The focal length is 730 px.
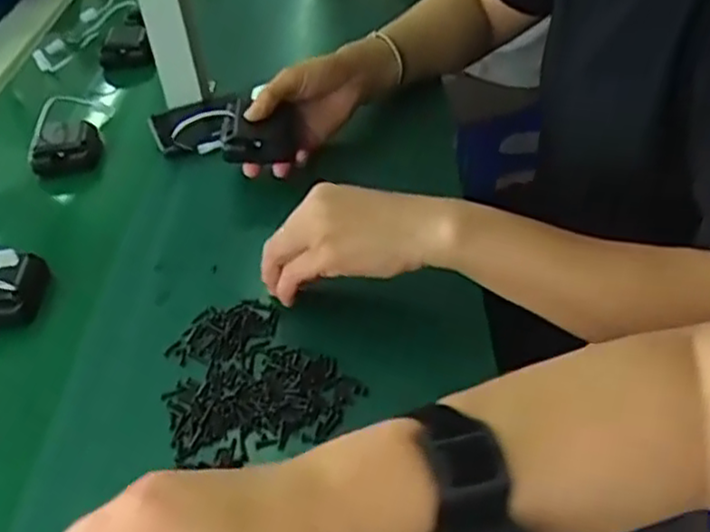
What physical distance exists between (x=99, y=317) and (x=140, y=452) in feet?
0.515

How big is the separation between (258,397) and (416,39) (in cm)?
62.4

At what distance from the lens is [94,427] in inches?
18.61

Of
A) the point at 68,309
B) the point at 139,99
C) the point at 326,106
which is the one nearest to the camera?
the point at 68,309

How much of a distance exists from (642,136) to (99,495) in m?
0.556

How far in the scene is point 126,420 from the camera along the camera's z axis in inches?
18.59

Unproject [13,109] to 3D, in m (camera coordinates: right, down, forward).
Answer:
(-0.517, -0.238, 1.071)

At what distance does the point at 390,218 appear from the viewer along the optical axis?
471 millimetres

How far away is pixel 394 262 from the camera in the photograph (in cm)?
47.4

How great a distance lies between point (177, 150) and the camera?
71.0 centimetres

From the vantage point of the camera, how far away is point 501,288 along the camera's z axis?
0.478 m

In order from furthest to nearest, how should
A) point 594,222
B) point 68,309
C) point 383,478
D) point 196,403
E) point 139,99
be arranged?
point 139,99, point 594,222, point 68,309, point 196,403, point 383,478

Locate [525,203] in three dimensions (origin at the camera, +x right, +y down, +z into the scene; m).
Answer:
(0.200, -0.074, 0.868)

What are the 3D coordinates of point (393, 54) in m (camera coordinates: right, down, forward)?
(0.037, -0.208, 0.718)

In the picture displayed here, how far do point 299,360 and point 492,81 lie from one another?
0.915 metres

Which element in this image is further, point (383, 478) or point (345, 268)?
point (345, 268)

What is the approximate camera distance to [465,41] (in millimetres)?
912

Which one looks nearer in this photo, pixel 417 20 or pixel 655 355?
pixel 655 355

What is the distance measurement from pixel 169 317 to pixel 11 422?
0.134 metres

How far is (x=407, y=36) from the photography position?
3.078 feet

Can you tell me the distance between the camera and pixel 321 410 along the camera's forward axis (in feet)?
1.503

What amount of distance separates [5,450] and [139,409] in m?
0.094

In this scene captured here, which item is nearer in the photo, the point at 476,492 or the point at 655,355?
the point at 476,492
